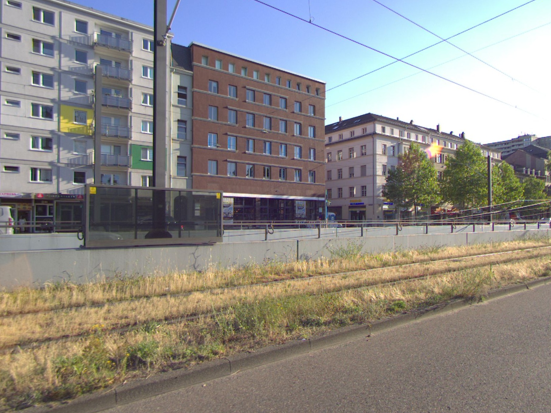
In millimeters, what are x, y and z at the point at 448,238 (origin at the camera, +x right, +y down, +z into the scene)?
(7456, 1338, 15296)

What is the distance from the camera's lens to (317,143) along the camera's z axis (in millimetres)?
51061

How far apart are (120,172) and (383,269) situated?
32.9 m

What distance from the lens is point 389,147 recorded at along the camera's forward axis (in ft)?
202

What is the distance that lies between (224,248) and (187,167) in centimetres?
3228

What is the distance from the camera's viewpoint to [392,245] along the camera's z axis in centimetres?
1285

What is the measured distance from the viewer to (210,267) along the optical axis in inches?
319

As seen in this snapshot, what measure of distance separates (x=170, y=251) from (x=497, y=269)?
7704 mm

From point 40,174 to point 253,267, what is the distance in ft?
101

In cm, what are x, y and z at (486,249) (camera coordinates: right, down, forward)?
(843, 164, 1426)

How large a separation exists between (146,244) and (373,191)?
55.1 metres

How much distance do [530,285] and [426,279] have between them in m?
2.23

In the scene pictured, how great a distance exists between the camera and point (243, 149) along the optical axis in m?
43.5

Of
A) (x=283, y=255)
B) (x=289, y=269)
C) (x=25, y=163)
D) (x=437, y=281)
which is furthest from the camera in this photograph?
(x=25, y=163)

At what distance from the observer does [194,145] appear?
39.5 metres

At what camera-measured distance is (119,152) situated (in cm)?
3527

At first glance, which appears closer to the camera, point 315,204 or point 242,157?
point 242,157

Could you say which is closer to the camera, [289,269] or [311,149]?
[289,269]

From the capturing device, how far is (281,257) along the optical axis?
9683mm

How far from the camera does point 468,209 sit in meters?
77.3

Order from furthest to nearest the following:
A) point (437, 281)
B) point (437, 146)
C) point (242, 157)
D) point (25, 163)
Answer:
point (437, 146) → point (242, 157) → point (25, 163) → point (437, 281)

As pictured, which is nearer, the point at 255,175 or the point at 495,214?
the point at 255,175

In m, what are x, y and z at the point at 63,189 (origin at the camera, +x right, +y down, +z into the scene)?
(-19.79, -1.55, 31.79)
